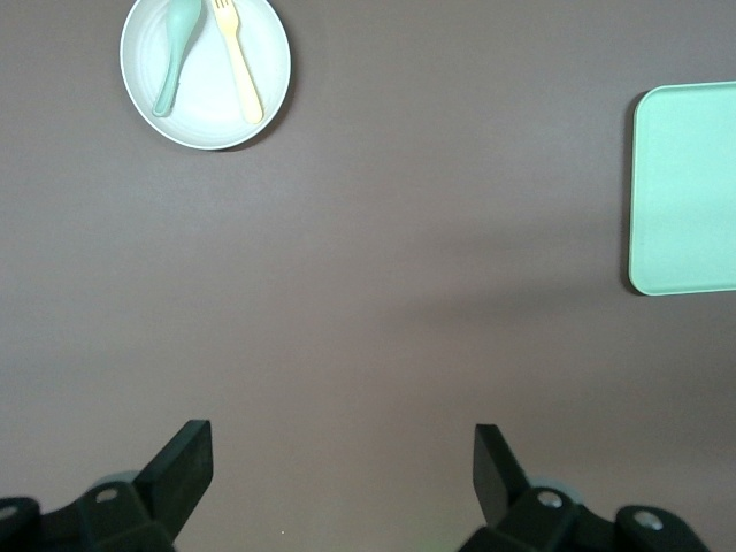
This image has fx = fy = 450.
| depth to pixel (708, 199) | 0.571 m |
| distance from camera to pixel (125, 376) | 0.601 m |
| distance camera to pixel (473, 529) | 0.648 m |
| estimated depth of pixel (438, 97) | 0.554 m |
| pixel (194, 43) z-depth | 0.536 m |
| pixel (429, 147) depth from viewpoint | 0.563 m |
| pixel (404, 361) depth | 0.606 m |
